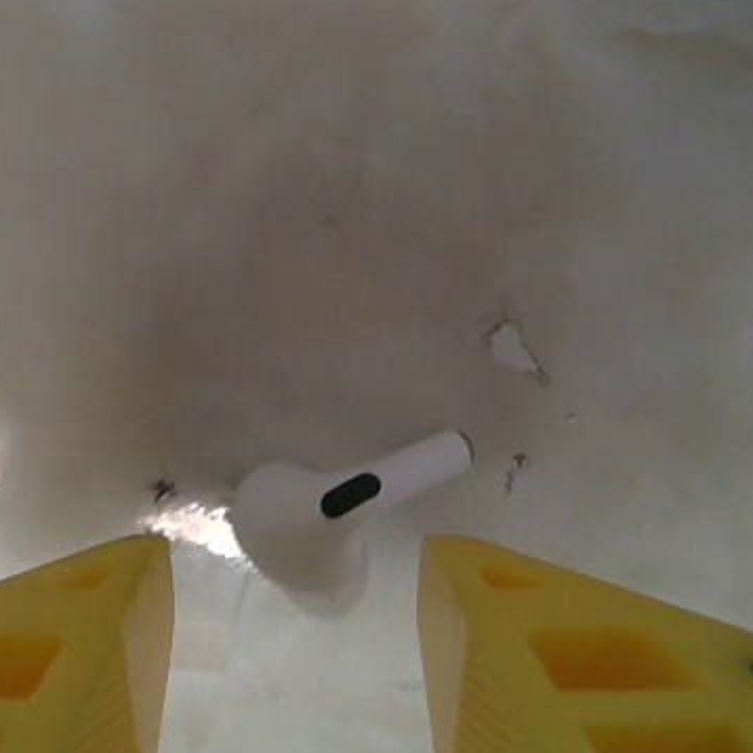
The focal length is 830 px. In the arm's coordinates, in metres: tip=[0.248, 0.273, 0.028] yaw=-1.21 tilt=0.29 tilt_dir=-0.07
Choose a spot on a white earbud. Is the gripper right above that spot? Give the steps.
White earbud: pixel (335, 507)
Going straight down, the gripper lands at: (279, 496)
Gap right in the picture ≈ 0.007 m
Gap up in the picture ≈ -0.001 m
Picture right, in the arm's axes = (cos(yaw), sin(yaw)) = (cos(-1.21), sin(-1.21)) = (0.353, -0.936)
Picture up, in the arm's axes = (-sin(yaw), cos(yaw)) = (0.936, 0.353)
Move = gap right · picture right + gap up · picture up = 0.007 · (0.353, -0.936) + (-0.001) · (0.936, 0.353) = (0.002, -0.007) m
Target = tip + move = (0.248, 0.273) + (0.002, -0.007) = (0.250, 0.266) m
Distance to move = √(0.002² + (-0.007)²) = 0.007 m
Lined up (within 0.02 m)? 0.007 < 0.02, so yes
